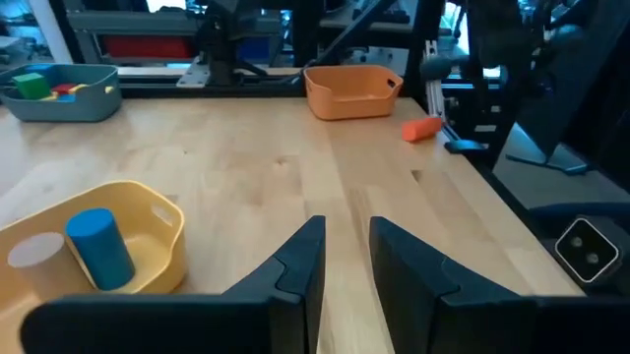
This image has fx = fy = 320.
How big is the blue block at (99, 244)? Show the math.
Real span ≈ 6.5 cm
Endpoints: (83, 212), (120, 286)
Apparent span = √((120 - 83)² + (286 - 212)²) = 83 px
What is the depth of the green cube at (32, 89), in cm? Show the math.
Real span ≈ 3.7 cm
Endpoints: (29, 74), (35, 99)
Apparent span = √((35 - 29)² + (99 - 74)²) = 26 px
Distance from the camera = focal length × real span / apparent span = 320 × 3.7 / 26 = 45.5 cm
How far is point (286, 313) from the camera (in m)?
0.05
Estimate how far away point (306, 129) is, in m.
0.50
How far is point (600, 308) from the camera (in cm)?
3.5
